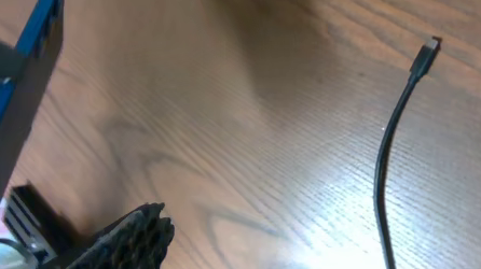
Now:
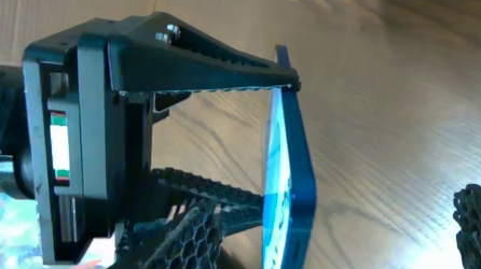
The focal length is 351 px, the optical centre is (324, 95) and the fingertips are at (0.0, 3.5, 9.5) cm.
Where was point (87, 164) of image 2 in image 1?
out of view
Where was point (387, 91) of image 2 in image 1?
[200, 50]
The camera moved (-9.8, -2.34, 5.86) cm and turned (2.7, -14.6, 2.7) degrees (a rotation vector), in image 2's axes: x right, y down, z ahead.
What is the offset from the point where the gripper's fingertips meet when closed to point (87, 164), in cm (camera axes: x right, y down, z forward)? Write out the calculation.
Match in image 1: out of view, so can't triangulate
Estimated depth ~ 13.4 cm
Right of the camera = (x - centre x) * depth / focal length = (87 - 324) * 13.4 / 351 = -9.0 cm
Down from the camera = (y - centre y) * depth / focal length = (164 - 95) * 13.4 / 351 = 2.6 cm
Offset = (right, down, depth) - fingertips = (-9.0, 2.6, 13.4) - (0.0, 3.5, 9.5) = (-9.0, -0.9, 3.9) cm
Between the fingers? no
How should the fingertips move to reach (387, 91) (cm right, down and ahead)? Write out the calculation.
Match in image 1: (200, 50)
Lens distortion: small
Without the rotation = (200, 50) rotated by (-2.7, 14.6, -2.7) degrees = (293, 72)
Parallax in x = 293 - 387 = -94 px
Pixels from centre = 293 - 324 = -31 px
Depth = (focal length * move right - pixels from centre * move ahead) / parallax = (351 * (-9.8) - (-31) * 5.86) / (-94) = (-3439.8 - (-181.66)) / (-94) = -3258.14 / (-94) = 34.7 cm
Right of the camera = (x - centre x) * depth / focal length = (387 - 324) * 34.7 / 351 = 6.2 cm
Down from the camera = (y - centre y) * depth / focal length = (91 - 95) * 34.7 / 351 = -0.4 cm
Offset = (right, down, depth) - fingertips = (6.2, -0.4, 34.7) - (0.0, 3.5, 9.5) = (6.2, -3.9, 25.2) cm
Between the fingers? no
